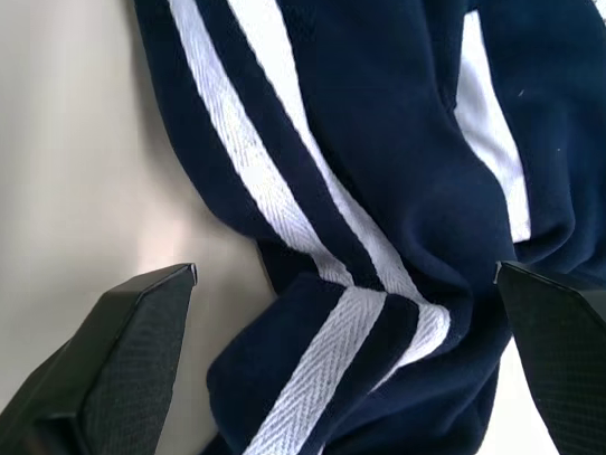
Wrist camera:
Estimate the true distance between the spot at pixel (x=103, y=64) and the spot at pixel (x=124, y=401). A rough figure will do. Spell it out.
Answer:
Ten centimetres.
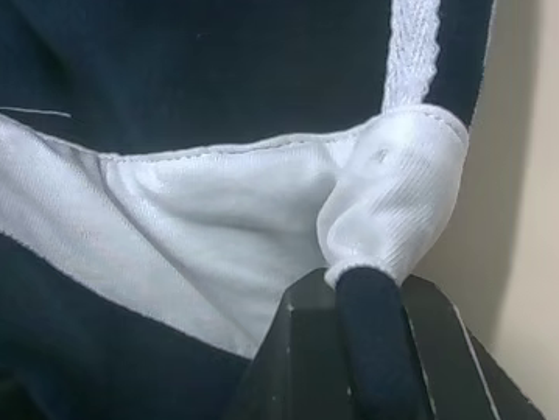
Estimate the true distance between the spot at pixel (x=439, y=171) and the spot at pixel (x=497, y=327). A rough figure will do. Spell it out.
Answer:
Three centimetres.
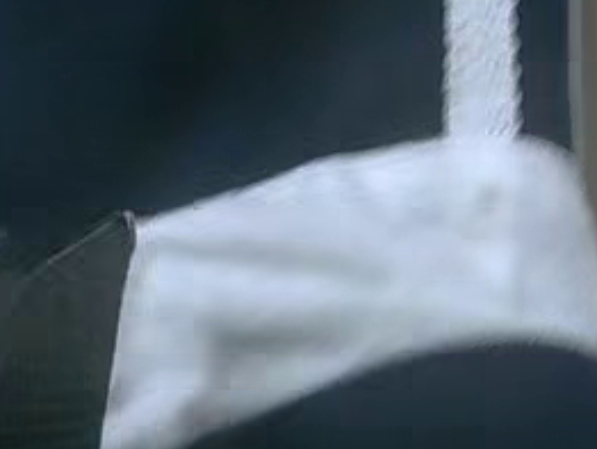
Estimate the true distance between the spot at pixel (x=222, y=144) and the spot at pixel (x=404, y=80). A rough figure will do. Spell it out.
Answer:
Three centimetres.
